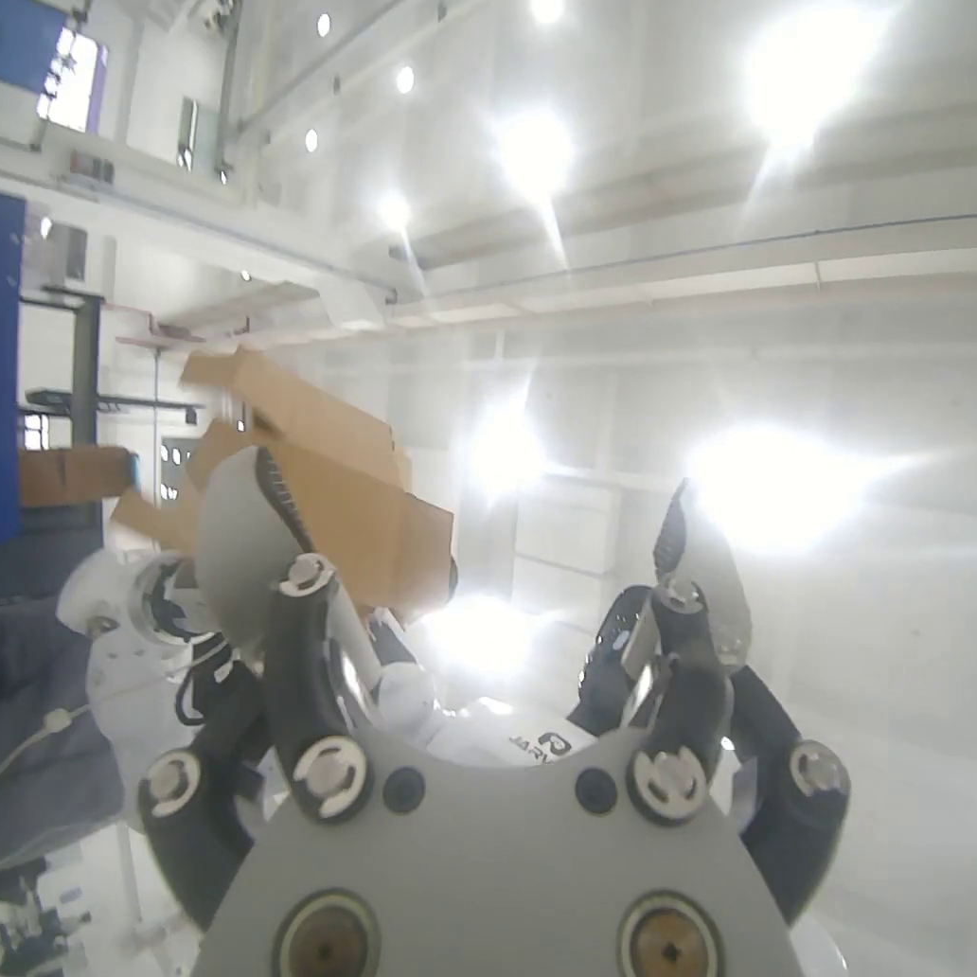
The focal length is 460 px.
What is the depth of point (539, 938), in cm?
4.5
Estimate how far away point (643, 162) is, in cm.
383.5
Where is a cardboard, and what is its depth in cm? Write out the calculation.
Pixel: (76, 475)
Edge pixels: (74, 447), (79, 503)
Size in the image = √((79 - 74)² + (503 - 447)²) = 56 px
Actual size ≈ 8.4 cm
Distance from the camera = focal length × actual size / size in the image = 460 × 8.4 / 56 = 69.0 cm
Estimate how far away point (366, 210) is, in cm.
535.6
